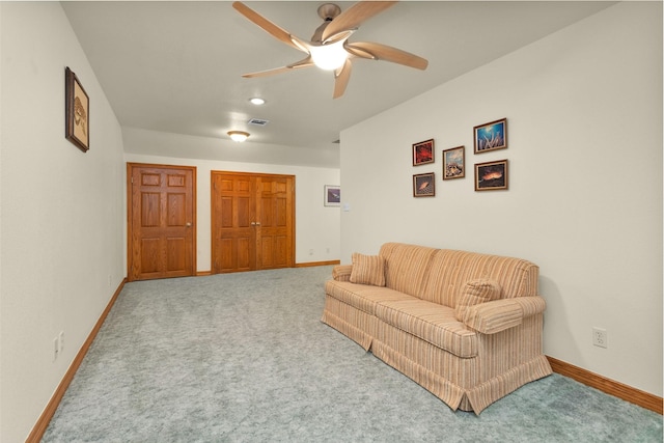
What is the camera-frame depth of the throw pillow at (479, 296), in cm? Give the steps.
Edges: (454, 313), (499, 284)
Physical span across the view ≈ 35.5 cm
Apparent span = √((499 - 454)² + (313 - 284)²) = 54 px
Focal length ≈ 330 px
Depth = focal length · physical span / apparent span = 330 · 35.5 / 54 = 216.9 cm
